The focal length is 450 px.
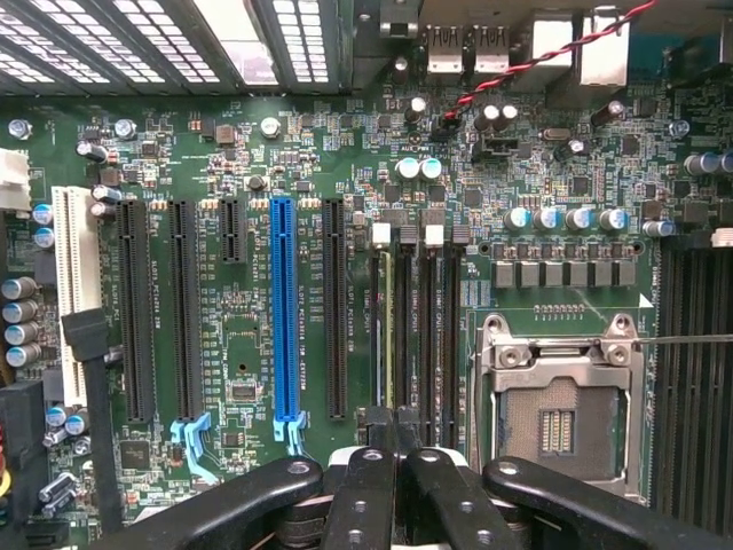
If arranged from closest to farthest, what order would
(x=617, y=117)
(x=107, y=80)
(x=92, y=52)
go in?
(x=92, y=52)
(x=107, y=80)
(x=617, y=117)

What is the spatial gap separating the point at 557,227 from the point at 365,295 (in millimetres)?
86

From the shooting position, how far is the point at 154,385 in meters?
0.19

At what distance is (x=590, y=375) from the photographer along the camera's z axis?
190mm

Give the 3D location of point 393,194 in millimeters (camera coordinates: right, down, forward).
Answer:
(12, -36, 187)

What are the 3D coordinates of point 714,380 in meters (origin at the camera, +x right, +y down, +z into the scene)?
(0.153, 0.044, 0.195)

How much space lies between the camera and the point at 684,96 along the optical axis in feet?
0.62

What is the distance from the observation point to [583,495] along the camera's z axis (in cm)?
8.9

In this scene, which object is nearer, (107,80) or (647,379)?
(107,80)

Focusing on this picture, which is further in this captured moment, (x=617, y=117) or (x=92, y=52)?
(x=617, y=117)

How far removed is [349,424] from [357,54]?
0.15 metres

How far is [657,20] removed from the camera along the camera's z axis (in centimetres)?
16.4

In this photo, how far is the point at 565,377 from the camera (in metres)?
0.19

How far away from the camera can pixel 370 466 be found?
0.10 metres

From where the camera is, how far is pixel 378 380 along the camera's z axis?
0.19 meters

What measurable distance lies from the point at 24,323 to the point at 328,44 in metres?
0.17

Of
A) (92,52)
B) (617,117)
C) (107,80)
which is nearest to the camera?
(92,52)

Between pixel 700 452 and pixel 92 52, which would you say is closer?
pixel 92 52

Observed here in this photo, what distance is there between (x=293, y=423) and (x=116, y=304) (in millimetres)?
90

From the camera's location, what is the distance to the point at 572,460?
0.20 m

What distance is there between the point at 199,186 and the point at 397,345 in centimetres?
10.6

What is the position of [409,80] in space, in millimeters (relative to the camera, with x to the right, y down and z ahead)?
(18, -82, 184)

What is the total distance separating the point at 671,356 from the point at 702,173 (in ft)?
0.26
